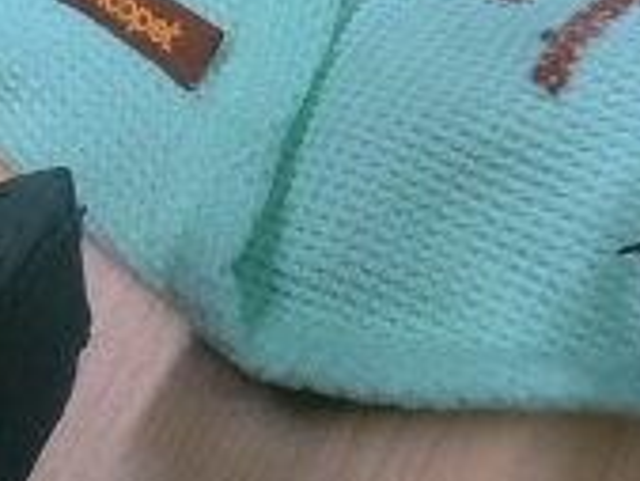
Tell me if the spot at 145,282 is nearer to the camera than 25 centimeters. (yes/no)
yes
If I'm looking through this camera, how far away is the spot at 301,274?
11.9 centimeters
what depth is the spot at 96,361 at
11.8 centimeters
